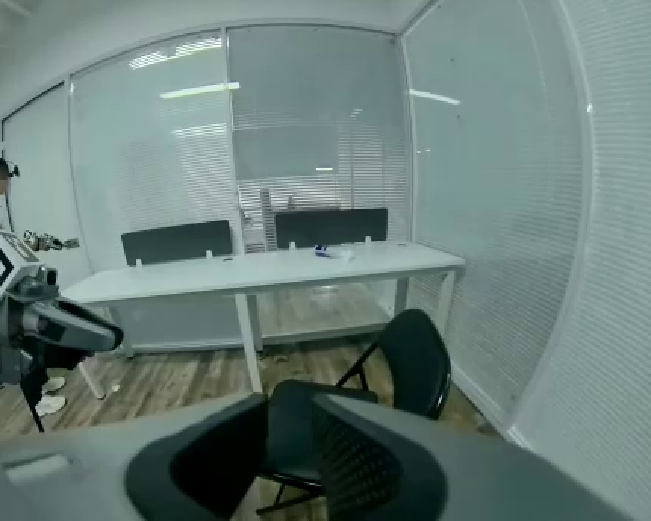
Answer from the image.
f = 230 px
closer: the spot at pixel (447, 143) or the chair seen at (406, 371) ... The chair seen at (406, 371)
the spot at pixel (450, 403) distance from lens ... 1.1 m
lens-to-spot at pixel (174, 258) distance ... 1.4 m
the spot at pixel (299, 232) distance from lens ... 1.5 m
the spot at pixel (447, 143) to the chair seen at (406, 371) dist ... 1.4 m
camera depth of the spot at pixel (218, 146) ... 1.3 m
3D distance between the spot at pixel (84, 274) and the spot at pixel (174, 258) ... 0.9 m
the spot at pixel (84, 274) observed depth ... 1.2 m
